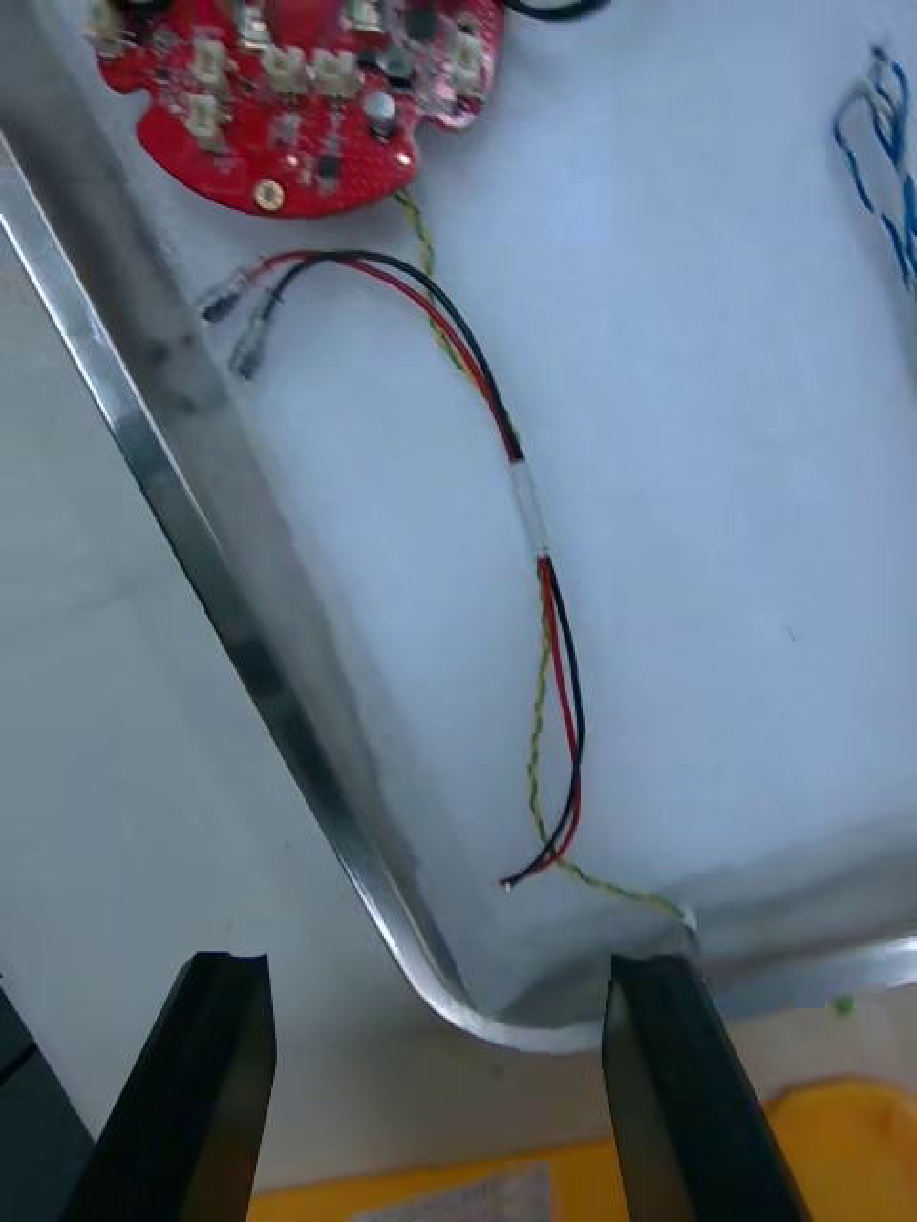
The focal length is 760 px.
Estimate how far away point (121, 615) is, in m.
0.22
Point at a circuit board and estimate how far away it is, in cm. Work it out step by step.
Position in the image: (277, 107)
Endpoints: (149, 108), (480, 108)
Apparent span = 480 - 149 = 331 px
Physical span ≈ 7.3 cm
Depth = focal length * physical span / apparent span = 760 * 7.3 / 331 = 16.8 cm
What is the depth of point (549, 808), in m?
0.20
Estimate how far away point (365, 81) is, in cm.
15.6
